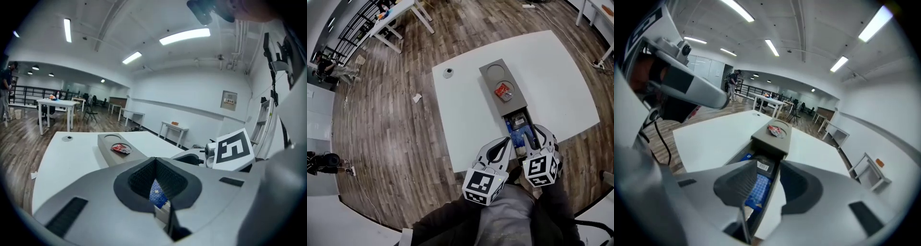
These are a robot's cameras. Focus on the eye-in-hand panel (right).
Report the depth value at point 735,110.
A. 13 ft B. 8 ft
B
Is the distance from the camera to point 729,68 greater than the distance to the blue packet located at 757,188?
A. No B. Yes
B
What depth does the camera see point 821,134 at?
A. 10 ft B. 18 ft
A
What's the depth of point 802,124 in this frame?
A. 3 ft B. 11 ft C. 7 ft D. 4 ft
B
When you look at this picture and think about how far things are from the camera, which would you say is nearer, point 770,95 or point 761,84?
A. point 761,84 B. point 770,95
B
